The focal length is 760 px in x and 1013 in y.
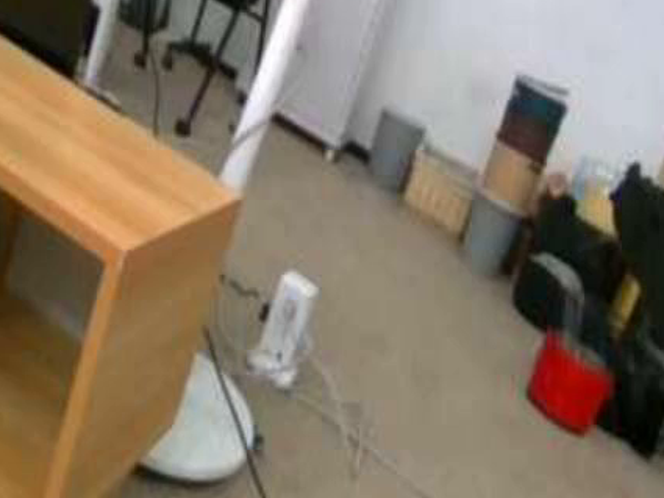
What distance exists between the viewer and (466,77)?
3807 mm

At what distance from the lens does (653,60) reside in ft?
11.893

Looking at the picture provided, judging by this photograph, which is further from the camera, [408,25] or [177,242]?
[408,25]

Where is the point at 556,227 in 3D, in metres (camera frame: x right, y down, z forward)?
(0.818, -0.064, 2.906)

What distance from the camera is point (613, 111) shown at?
3689mm

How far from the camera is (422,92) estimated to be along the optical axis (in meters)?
3.863

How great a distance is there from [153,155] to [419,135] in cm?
289.0

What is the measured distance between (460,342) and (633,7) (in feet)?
6.209

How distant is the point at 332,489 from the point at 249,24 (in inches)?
107.58

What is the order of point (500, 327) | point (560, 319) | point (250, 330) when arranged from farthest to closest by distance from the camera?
point (500, 327), point (560, 319), point (250, 330)

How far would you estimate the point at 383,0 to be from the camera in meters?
3.565

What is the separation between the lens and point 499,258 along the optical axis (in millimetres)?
3207

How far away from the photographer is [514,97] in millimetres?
3159

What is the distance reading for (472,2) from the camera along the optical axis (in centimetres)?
375.5

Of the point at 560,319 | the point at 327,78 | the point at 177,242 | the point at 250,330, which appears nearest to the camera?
the point at 177,242

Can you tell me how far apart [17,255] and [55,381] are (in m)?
0.184

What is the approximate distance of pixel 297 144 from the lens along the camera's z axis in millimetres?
3506

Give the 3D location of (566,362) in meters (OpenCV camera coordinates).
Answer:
(0.638, 0.233, 2.190)

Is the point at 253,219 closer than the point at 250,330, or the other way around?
the point at 250,330

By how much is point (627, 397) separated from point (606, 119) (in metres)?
1.669

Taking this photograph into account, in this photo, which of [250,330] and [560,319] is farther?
[560,319]

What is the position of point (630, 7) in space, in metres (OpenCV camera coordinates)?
(1.353, -0.837, 3.615)

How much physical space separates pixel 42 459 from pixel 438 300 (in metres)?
1.959
